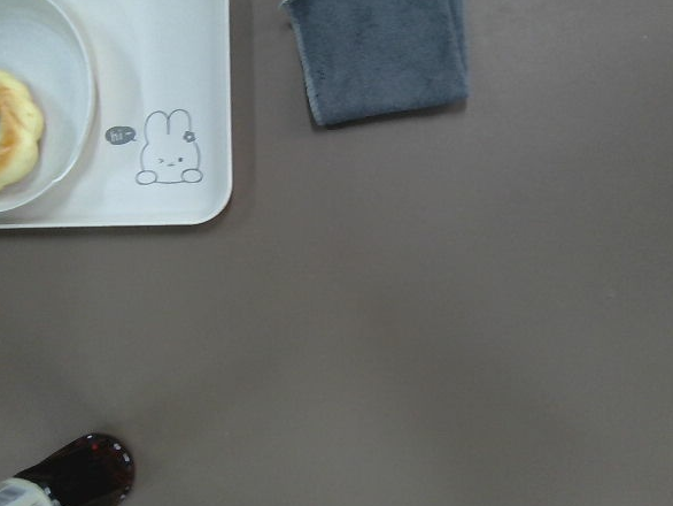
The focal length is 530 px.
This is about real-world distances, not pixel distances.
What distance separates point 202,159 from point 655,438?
0.41 meters

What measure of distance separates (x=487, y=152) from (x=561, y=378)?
180mm

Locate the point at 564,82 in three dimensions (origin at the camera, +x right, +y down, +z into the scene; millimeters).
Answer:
(173, -129, 402)

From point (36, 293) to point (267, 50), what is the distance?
11.60 inches

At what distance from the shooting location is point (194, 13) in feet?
1.46

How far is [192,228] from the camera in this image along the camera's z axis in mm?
447

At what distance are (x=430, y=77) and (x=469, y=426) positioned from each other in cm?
26.9

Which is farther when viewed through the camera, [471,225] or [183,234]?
[183,234]

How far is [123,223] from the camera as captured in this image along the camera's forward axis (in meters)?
0.44

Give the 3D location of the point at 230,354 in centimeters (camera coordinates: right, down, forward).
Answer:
(-8.8, 8.5, 44.2)

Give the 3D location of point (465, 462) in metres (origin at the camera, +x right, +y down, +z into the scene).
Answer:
(0.099, 0.161, 0.413)

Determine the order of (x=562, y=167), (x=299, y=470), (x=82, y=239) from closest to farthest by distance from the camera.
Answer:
(x=562, y=167) < (x=299, y=470) < (x=82, y=239)

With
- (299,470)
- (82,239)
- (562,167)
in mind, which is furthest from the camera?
(82,239)

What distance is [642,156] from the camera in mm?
394

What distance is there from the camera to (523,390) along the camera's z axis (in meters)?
0.41

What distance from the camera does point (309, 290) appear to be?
432mm

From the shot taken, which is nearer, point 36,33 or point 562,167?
point 562,167

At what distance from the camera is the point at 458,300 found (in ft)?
1.36

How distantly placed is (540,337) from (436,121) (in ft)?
0.60

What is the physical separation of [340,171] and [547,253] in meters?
0.17

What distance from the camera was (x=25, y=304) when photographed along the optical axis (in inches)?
18.53

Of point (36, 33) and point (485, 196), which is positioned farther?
point (36, 33)

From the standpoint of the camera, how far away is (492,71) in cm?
41.0
